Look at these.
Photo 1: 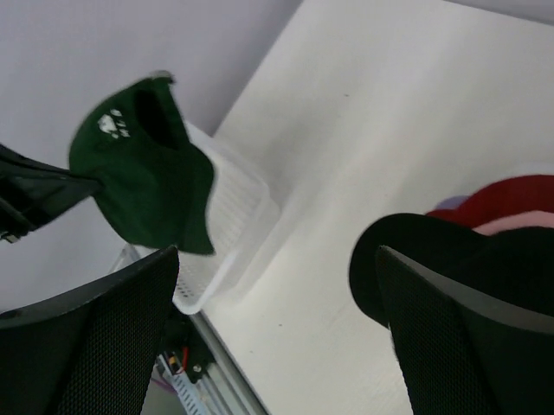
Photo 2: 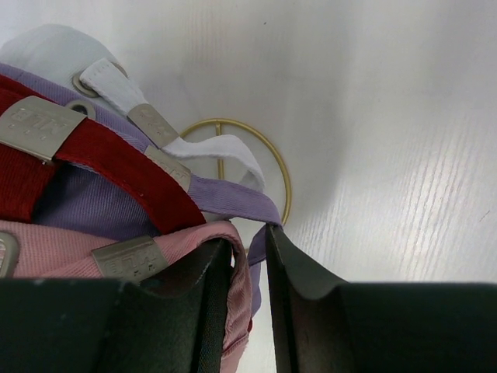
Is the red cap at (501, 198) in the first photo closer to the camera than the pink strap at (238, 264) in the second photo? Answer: no
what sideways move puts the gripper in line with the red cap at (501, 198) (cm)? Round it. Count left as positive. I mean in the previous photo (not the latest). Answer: -17
